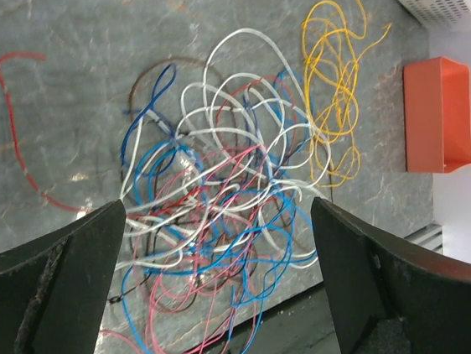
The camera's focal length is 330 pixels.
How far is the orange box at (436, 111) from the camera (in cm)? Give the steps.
Actual size ≈ 19.1 cm
Edges: (436, 58), (438, 172)
Apparent size = √((438 - 436)² + (172 - 58)²) = 114 px
Depth = focal length · actual size / apparent size = 330 · 19.1 / 114 = 55.3 cm
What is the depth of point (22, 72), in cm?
20.2
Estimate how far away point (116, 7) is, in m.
0.241
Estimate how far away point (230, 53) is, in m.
0.315
